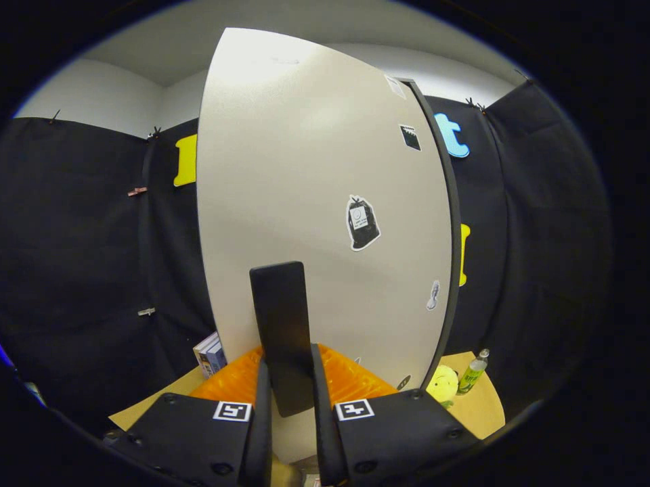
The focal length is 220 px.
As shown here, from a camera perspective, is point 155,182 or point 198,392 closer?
point 198,392

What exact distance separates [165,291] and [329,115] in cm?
110.6

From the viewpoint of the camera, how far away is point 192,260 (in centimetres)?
87.0

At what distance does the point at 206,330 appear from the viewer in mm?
856

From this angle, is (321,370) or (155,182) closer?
(321,370)

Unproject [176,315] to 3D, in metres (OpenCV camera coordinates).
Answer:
(-0.712, 0.403, 0.849)

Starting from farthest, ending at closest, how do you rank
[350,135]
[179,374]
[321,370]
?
[179,374]
[350,135]
[321,370]

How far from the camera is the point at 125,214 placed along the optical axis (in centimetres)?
76.3

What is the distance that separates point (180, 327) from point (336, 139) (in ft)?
3.725

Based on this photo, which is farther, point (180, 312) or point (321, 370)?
point (180, 312)

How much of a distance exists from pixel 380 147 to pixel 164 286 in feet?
3.634

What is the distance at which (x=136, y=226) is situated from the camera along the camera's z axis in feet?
2.713

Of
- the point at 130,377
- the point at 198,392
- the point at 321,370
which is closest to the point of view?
the point at 198,392

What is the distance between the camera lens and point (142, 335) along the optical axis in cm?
72.2

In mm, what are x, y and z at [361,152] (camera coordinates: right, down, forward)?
(36, -96, 188)

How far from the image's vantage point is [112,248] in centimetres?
67.0

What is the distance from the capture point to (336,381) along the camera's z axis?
9.2 centimetres

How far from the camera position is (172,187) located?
0.883m

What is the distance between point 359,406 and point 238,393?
57 mm

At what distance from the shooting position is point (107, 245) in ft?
2.111

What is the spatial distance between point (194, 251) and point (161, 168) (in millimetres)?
584

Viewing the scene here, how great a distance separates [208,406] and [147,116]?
176.6 cm

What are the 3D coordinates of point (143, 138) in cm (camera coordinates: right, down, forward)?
(-105.8, -76.7, 85.9)
